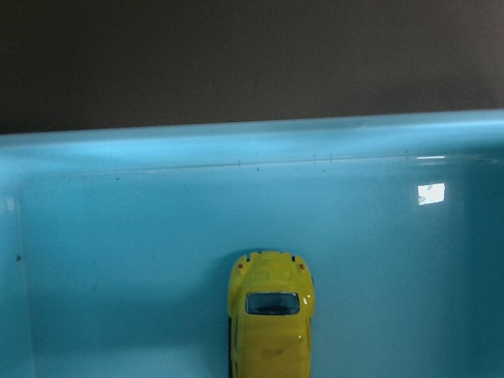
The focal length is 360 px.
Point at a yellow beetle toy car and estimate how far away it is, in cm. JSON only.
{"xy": [270, 293], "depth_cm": 18.0}
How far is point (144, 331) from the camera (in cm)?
21.2
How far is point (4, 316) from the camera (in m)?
0.198
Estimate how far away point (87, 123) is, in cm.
20.7
